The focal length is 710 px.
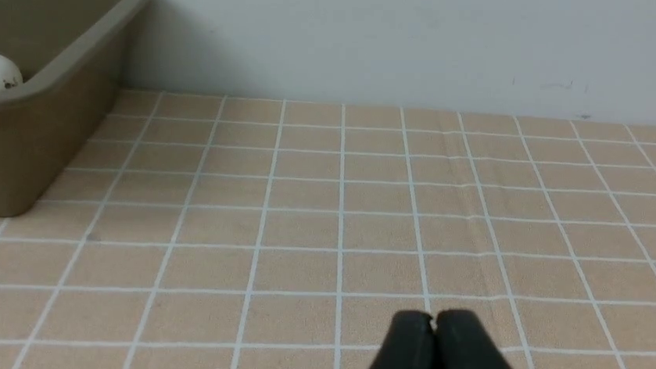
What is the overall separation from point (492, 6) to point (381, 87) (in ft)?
0.367

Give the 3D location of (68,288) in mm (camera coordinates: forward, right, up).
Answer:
(385, -132, -53)

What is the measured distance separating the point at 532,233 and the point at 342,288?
0.441 feet

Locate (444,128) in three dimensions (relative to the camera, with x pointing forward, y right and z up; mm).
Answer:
(559, 93, 45)

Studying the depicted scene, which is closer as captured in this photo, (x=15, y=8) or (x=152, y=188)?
(x=152, y=188)

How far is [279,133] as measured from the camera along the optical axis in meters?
0.542

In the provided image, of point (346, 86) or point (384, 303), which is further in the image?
point (346, 86)

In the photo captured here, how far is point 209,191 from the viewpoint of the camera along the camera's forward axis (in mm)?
469

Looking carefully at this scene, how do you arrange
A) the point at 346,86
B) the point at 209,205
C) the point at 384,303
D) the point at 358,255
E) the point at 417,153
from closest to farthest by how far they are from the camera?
1. the point at 384,303
2. the point at 358,255
3. the point at 209,205
4. the point at 417,153
5. the point at 346,86

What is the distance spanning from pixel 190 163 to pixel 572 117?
0.317 metres

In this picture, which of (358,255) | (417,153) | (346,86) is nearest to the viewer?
(358,255)

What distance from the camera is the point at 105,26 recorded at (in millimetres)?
457

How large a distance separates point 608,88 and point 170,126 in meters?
0.352

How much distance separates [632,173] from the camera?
51.1 cm

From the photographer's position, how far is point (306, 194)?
46.9cm

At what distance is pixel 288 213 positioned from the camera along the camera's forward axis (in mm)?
451

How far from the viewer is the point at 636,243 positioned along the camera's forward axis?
1.431 ft

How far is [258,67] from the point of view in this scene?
58.5 centimetres

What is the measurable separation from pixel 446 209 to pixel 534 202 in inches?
2.54

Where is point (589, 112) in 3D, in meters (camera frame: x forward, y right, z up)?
(0.583, 0.222, 0.061)

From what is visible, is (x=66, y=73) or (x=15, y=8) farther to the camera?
(x=15, y=8)

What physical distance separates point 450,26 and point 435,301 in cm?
25.6

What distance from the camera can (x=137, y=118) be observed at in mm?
551
